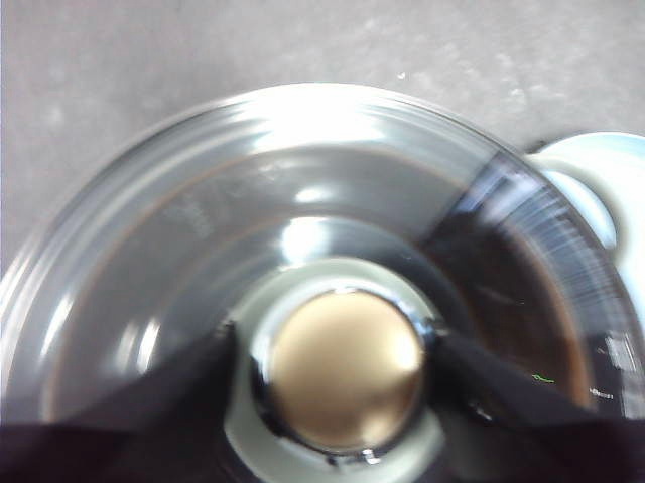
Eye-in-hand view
**Question:** depth from camera for the point at column 325, row 140
**Answer:** 19.7 cm

**Question:** At what distance from the camera does the point at column 483, row 341 appear?
**Answer:** 20.4 cm

**Question:** The point at column 459, row 110 — depth?
**Answer:** 36.7 cm

